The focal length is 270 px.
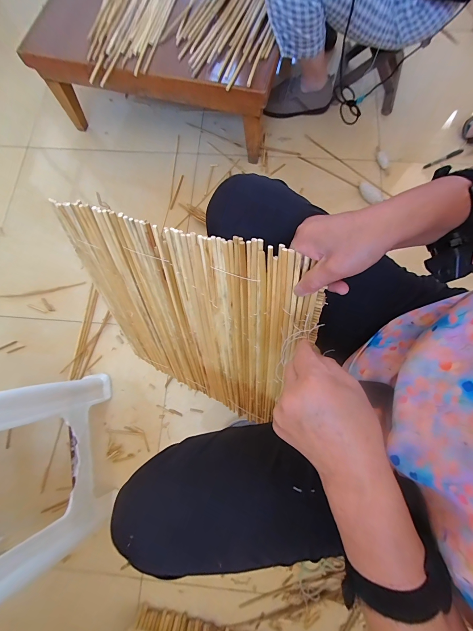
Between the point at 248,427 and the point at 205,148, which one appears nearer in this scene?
the point at 248,427

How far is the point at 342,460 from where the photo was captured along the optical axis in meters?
0.208

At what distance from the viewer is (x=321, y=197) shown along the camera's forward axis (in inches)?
33.35

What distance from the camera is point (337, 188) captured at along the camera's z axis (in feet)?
2.761

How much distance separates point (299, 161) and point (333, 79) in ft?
0.816

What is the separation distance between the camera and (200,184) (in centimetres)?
86.1

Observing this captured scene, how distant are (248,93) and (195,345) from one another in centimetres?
61.5

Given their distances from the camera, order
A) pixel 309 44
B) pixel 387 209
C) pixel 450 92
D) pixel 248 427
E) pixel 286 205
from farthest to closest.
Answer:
pixel 450 92 > pixel 309 44 > pixel 248 427 > pixel 286 205 > pixel 387 209

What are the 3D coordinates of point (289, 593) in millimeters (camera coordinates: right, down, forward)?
(118, 613, 588)

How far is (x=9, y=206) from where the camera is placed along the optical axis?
2.802ft

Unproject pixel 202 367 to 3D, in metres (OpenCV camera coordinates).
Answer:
(-0.067, 0.101, 0.521)

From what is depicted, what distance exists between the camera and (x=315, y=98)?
85.7cm

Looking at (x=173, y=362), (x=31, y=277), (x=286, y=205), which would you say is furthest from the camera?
(x=31, y=277)

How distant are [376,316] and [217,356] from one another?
361mm

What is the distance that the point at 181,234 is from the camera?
12.75 inches

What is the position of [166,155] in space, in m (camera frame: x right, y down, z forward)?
(-0.233, -0.534, 0.891)

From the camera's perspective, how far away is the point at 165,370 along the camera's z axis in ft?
2.095

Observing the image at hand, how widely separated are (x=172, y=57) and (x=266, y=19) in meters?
0.240

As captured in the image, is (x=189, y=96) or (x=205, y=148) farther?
(x=205, y=148)

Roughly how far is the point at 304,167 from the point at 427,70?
67.2cm

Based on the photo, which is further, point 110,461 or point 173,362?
point 110,461

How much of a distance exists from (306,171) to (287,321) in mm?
726

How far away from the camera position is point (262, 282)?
0.312 metres
